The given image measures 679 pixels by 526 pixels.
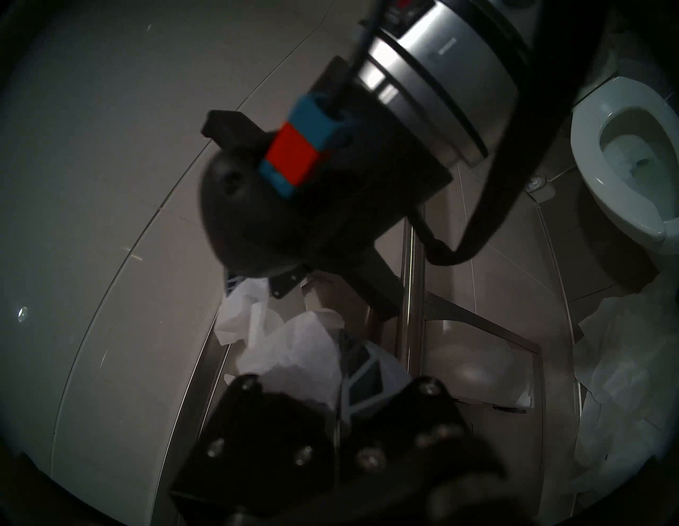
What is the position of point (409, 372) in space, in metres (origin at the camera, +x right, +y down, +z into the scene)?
(0.090, 0.137, 0.317)

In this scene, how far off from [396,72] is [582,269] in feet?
3.927

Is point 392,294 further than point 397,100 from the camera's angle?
Yes

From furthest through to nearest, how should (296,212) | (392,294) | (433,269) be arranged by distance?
(433,269), (392,294), (296,212)

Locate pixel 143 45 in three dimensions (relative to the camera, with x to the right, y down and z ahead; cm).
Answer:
(-38.9, -43.5, 37.9)

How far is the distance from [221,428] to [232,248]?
0.048 meters

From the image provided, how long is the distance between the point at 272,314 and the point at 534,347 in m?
0.754

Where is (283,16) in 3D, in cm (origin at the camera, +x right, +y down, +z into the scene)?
(-17.4, -77.7, 67.3)

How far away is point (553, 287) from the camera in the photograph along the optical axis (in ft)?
2.767

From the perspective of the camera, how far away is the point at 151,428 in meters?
0.218

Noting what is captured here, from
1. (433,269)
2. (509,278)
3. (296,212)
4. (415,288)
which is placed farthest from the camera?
(509,278)

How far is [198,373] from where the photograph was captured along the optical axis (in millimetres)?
257

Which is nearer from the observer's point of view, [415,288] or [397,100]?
[397,100]

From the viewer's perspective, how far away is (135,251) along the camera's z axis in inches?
10.80

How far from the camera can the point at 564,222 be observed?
0.972 meters

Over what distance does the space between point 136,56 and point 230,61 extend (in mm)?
190

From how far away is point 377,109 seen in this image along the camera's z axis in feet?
0.245

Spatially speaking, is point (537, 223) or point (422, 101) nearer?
point (422, 101)

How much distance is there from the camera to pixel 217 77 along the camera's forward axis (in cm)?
43.9

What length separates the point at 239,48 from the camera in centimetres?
50.5

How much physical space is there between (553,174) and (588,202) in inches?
9.00

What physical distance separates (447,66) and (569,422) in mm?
1015

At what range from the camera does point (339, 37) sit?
777 mm
